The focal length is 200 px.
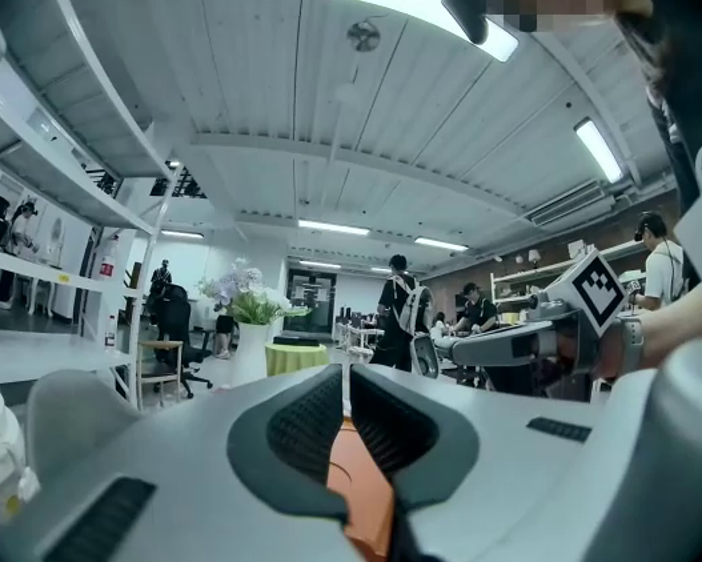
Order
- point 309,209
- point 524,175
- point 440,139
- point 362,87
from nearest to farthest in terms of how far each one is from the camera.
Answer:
point 362,87 < point 440,139 < point 524,175 < point 309,209

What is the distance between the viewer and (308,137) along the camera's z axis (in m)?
1.94

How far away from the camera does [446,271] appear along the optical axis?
483.2 cm

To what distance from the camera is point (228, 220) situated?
139.21 inches

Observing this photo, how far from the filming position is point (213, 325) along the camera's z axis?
12.199 feet

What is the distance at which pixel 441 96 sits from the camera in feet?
4.32

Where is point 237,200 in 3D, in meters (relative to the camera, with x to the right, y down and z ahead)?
(-2.088, -1.473, 3.238)

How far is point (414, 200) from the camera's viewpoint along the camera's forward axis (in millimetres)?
3045

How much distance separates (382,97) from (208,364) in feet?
13.78

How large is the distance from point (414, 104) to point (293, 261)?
387.2 cm

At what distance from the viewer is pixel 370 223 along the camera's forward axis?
3.97 metres

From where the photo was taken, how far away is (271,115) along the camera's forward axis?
5.278ft

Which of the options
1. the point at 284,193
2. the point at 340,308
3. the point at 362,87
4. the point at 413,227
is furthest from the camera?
the point at 340,308

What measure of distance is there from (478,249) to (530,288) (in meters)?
1.69

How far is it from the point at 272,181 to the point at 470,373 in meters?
3.83

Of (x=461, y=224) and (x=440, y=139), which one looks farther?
(x=461, y=224)

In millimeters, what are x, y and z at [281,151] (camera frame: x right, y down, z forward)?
(-757, -1424, 1890)

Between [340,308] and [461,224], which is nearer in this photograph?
[461,224]

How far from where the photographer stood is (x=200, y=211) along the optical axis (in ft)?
11.94

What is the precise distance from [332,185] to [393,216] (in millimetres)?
1361

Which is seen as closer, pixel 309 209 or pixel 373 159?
pixel 373 159

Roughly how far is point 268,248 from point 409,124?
3.76 metres

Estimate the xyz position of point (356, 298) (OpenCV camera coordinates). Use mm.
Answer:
(125, 422, 4689)
